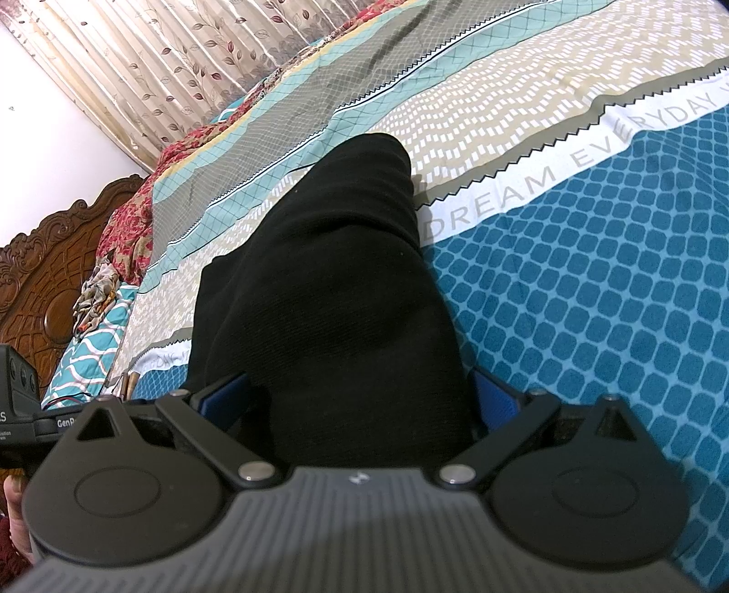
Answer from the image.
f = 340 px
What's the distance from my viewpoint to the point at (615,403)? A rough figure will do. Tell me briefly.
71 mm or so.
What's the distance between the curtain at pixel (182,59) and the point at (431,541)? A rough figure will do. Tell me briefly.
About 1634 mm, straight-line.
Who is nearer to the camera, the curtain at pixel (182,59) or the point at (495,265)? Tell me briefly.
It looks like the point at (495,265) is nearer.
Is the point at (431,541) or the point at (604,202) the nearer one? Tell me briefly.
Pretty sure it's the point at (431,541).
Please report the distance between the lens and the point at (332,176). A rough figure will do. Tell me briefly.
Around 186 mm.
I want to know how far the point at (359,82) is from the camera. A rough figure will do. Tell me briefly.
It's 501 mm away.
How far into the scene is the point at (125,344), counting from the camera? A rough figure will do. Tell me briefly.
It's 726 mm away.
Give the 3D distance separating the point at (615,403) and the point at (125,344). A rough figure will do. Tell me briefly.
About 960 mm.
